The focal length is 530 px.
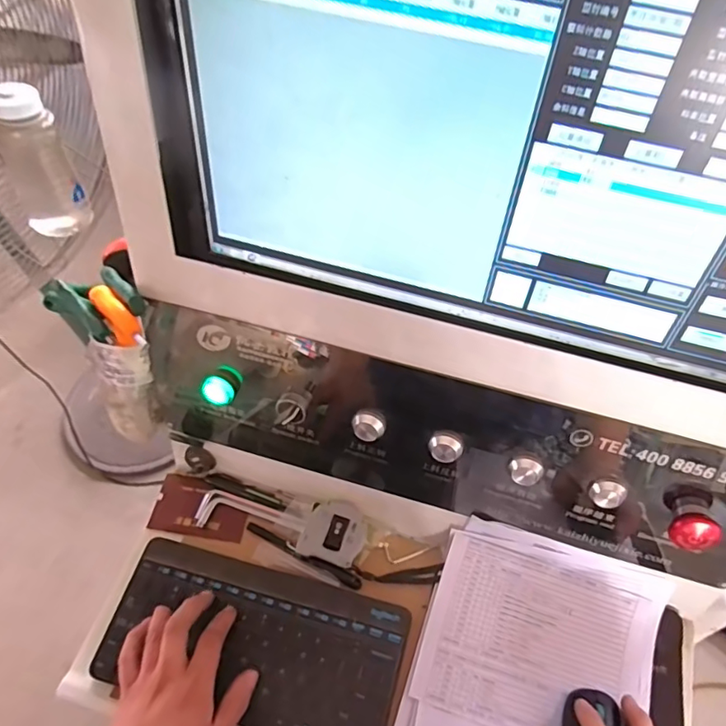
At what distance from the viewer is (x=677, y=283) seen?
355 mm

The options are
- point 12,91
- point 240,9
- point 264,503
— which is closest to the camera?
point 240,9

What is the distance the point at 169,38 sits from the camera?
1.250 feet

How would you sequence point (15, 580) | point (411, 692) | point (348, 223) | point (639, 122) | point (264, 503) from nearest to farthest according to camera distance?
point (639, 122), point (348, 223), point (411, 692), point (264, 503), point (15, 580)

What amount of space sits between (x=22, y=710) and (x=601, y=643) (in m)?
1.474

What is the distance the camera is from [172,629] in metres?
0.466

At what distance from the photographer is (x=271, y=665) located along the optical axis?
0.491m

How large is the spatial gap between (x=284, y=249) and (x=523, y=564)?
383 mm

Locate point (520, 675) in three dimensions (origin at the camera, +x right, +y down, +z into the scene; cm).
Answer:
(15.2, 30.2, 48.5)

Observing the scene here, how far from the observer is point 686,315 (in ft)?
1.199

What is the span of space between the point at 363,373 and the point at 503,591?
355 millimetres

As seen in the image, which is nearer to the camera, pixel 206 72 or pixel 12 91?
pixel 206 72

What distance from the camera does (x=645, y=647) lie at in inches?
19.68

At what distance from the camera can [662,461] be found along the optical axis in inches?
16.27

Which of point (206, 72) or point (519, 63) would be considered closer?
point (519, 63)

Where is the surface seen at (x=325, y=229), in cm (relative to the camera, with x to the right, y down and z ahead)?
(-2.7, -10.2, 42.6)

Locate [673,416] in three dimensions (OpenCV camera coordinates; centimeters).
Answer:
(24.3, 4.2, 40.0)

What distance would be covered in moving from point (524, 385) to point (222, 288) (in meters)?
0.260

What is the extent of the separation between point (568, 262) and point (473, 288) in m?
0.071

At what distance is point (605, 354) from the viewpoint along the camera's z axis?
406mm

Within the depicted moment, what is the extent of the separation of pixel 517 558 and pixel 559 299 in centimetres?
28.1

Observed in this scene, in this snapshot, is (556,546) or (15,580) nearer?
(556,546)

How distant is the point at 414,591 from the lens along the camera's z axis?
54.1cm
